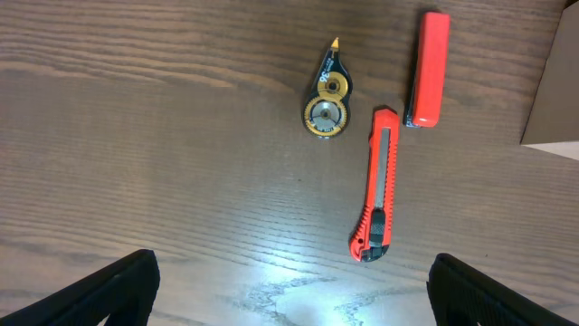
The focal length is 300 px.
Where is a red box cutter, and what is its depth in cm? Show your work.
Location: (373, 234)
Edge pixels: (366, 261), (394, 112)
Apparent size = sqrt((394 - 366)**2 + (261 - 112)**2) = 152 px
True size ~ 14.6 cm
Distance = focal length * true size / apparent size = 300 * 14.6 / 152 = 28.8 cm
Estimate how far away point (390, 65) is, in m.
0.290
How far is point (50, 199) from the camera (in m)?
0.320
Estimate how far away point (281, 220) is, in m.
0.300
